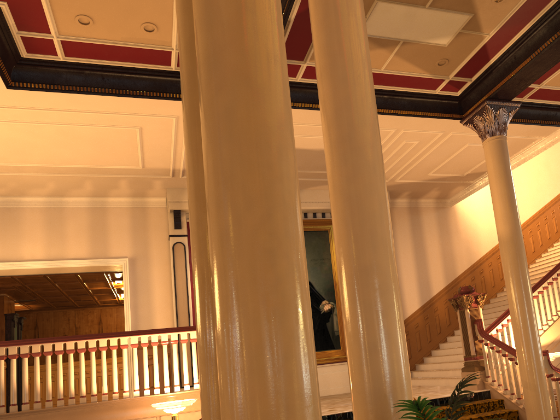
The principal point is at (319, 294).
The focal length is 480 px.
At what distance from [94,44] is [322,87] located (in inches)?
160

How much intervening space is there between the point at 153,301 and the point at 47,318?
6197 millimetres

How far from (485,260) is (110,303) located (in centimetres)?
1110

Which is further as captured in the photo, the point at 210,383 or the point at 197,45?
the point at 210,383

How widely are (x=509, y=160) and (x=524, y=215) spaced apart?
7.27 m

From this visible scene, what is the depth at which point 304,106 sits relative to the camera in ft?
22.4

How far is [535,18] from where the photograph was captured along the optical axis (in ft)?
19.4

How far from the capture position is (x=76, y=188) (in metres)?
9.64

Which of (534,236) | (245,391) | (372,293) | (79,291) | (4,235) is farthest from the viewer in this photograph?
(534,236)

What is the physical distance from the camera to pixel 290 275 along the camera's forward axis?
1.62 metres

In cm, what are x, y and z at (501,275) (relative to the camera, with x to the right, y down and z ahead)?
(510, -52, 1320)

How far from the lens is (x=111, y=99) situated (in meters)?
6.79

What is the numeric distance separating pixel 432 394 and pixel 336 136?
6173 millimetres

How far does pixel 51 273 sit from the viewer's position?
33.4 ft

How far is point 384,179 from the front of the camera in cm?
283

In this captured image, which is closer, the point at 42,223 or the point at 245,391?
the point at 245,391

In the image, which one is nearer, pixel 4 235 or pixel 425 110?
pixel 425 110

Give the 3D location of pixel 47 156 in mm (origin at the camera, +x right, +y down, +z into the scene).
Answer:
(-4680, -2388, 8194)

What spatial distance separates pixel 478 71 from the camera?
22.8ft

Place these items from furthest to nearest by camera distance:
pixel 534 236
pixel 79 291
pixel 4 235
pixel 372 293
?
pixel 534 236 → pixel 79 291 → pixel 4 235 → pixel 372 293

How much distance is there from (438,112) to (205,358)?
21.5 ft

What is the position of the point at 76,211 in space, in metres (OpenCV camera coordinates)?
(-5.14, -1.77, 10.07)

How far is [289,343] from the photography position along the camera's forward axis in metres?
1.57
